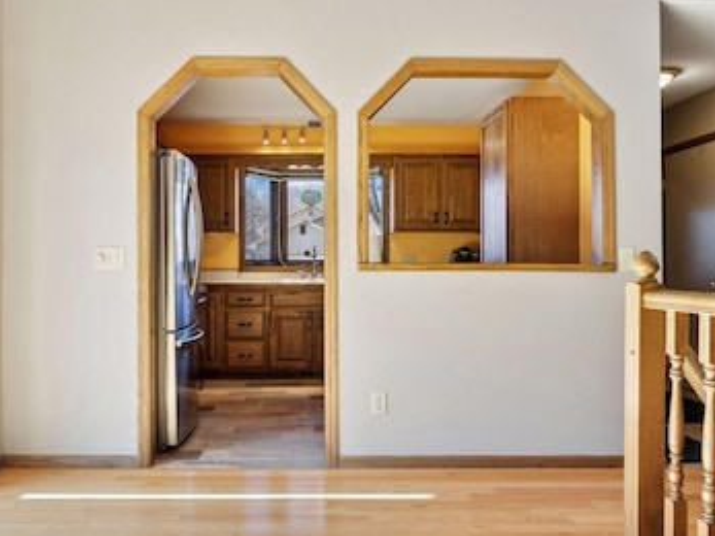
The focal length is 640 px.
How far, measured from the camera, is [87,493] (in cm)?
278

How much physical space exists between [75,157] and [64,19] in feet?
2.24

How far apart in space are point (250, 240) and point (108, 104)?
318cm

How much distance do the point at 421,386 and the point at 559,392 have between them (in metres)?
0.69

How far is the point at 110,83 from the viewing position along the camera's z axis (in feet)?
10.2

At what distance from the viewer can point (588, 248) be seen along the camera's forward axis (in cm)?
432

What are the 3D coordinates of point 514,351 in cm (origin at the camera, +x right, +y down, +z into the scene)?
(78, 42, 325)

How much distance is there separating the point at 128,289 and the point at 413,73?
1.78m

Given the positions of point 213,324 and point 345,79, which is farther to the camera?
point 213,324

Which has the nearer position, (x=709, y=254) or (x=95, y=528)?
(x=95, y=528)

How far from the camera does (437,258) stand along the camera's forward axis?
246 inches

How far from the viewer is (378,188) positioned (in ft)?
20.5

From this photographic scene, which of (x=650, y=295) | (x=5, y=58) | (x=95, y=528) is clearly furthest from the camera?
(x=5, y=58)

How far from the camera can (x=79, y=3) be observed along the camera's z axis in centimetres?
307

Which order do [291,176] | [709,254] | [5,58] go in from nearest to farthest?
[5,58]
[709,254]
[291,176]

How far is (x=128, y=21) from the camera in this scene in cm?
309

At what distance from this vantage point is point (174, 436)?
350cm

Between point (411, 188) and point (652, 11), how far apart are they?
310cm

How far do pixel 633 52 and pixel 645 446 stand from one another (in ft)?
6.85

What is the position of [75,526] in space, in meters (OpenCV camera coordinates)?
(-1.09, 1.00, 2.43)

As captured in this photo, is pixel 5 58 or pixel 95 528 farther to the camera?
pixel 5 58

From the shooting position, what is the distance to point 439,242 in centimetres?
623

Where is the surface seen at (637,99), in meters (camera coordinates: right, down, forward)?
(1.40, -0.84, 3.26)
